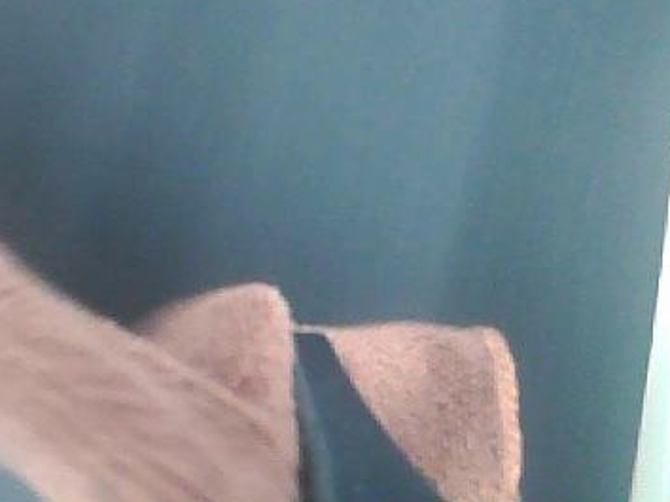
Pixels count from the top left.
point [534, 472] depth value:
16.8 in.
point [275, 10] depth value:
18.0 in.
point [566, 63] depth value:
18.7 in.
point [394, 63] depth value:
18.2 in.
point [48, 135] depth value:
16.7 in.
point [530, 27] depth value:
18.8 in.
